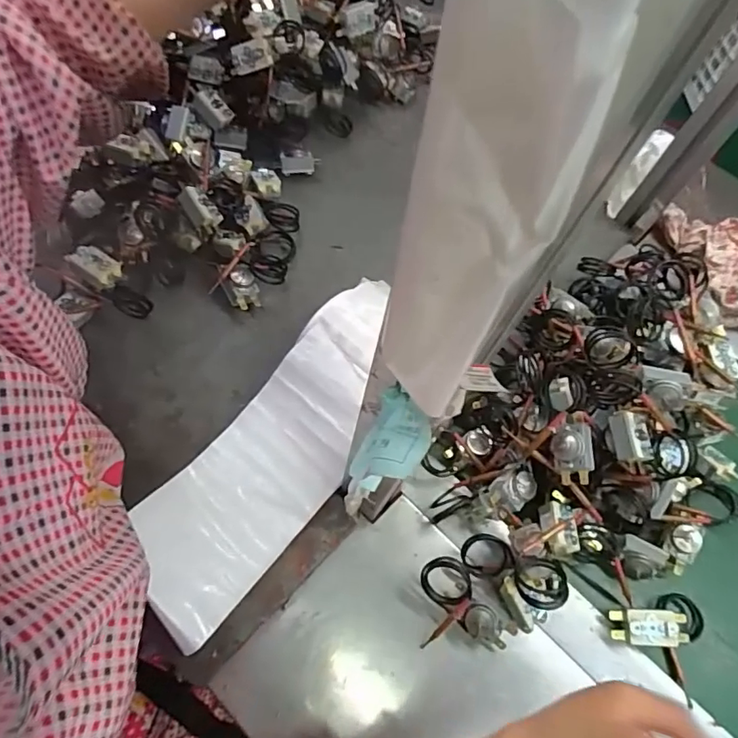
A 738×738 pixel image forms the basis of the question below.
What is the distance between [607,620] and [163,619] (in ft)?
1.195

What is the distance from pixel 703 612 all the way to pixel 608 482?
0.500ft

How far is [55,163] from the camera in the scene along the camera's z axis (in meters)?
0.362

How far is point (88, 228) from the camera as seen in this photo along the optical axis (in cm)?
51.0

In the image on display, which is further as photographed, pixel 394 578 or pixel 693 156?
pixel 693 156

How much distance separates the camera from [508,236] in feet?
0.323

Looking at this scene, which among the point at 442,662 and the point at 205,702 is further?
the point at 205,702

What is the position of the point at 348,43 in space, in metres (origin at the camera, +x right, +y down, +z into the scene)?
(-0.025, -0.389, 0.625)

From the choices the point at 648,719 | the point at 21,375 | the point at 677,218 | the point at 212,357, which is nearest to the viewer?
the point at 21,375

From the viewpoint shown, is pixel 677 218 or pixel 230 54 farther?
pixel 677 218

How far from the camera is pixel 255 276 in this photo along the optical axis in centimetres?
53.2

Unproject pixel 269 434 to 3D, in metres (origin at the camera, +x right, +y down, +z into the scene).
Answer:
(-0.088, 0.058, 0.463)

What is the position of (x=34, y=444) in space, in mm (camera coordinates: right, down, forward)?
(-169, 38, 265)

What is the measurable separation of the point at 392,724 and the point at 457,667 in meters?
0.067

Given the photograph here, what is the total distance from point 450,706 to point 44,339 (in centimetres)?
40.1

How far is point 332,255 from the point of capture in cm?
58.2

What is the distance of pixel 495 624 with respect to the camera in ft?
1.374

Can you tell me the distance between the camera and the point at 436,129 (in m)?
0.088

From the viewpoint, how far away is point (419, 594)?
452 millimetres

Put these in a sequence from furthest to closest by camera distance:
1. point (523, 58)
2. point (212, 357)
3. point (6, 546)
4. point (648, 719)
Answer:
point (212, 357) → point (648, 719) → point (6, 546) → point (523, 58)

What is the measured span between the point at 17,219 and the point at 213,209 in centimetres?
19.1

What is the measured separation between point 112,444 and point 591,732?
345 mm

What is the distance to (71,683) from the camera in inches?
10.52
